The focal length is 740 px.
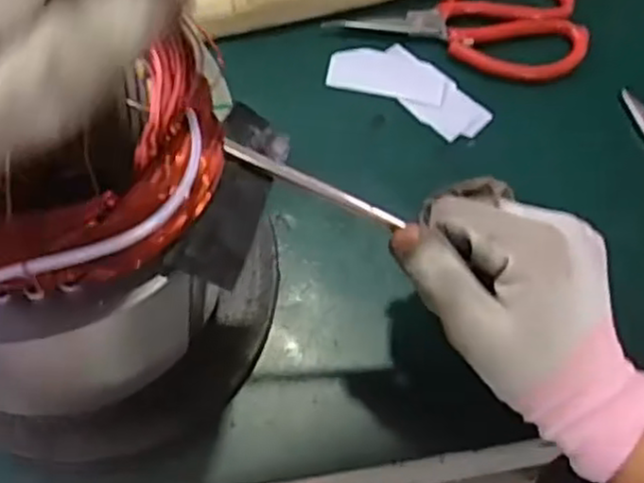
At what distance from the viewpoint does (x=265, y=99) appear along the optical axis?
17.84 inches

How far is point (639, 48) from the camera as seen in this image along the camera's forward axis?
489 millimetres

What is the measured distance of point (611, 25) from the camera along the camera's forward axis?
1.610 feet

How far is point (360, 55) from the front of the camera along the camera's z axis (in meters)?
0.463

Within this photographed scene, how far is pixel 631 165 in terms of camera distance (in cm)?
45.2

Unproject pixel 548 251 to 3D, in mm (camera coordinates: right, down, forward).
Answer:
(89, 5, 308)

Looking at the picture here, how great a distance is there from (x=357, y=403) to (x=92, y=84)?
0.255 m

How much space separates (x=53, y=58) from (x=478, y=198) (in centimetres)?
21.9

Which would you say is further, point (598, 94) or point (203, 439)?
point (598, 94)

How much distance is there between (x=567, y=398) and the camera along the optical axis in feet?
1.039

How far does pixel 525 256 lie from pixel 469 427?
0.115 metres

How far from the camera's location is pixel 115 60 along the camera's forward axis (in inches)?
6.60

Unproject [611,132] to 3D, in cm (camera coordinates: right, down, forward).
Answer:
(17.0, -6.4, 46.3)

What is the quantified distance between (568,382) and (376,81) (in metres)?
0.220

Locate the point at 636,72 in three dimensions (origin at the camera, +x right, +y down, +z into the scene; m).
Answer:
(0.191, -0.104, 0.481)

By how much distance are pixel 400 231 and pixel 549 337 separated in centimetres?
7.5

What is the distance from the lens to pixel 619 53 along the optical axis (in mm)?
482

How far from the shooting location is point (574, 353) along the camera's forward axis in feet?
1.039

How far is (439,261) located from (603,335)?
8.6cm
